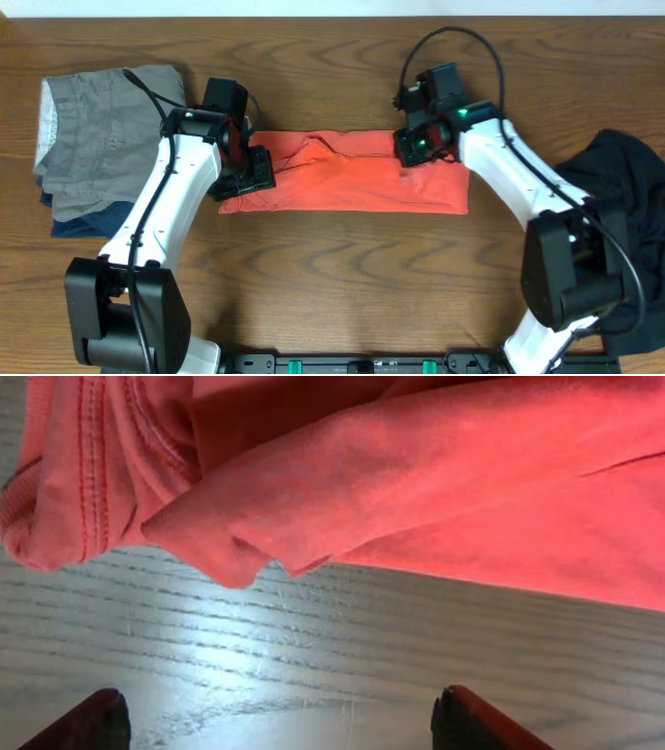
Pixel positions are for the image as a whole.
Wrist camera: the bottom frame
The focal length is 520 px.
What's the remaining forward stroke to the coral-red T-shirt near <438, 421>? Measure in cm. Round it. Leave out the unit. 7
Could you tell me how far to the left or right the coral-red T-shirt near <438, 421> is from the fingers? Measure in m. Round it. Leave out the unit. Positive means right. 0.04
